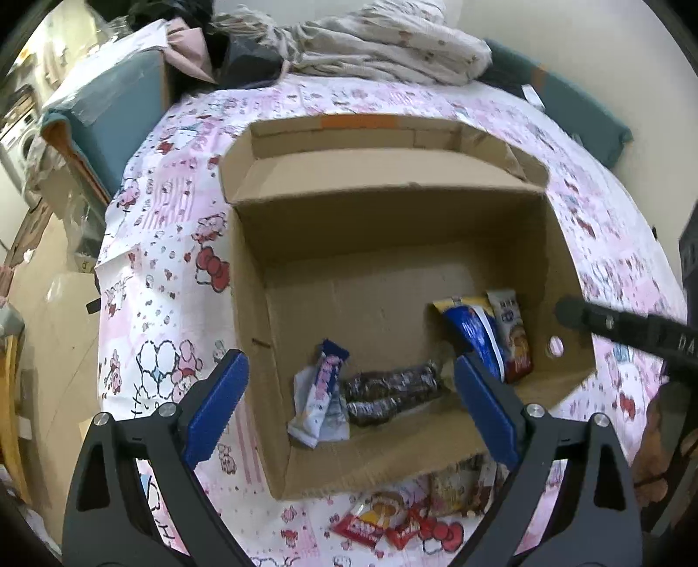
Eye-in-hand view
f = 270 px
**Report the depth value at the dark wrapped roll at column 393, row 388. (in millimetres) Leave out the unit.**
219

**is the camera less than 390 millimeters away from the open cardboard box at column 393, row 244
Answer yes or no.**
yes

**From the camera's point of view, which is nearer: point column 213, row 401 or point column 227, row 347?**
point column 213, row 401

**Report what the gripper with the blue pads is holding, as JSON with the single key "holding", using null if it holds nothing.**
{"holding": null}

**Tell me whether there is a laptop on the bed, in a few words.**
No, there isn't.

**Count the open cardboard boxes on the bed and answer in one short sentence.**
There is one open cardboard box on the bed.

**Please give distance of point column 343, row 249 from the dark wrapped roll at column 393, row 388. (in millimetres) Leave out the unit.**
134

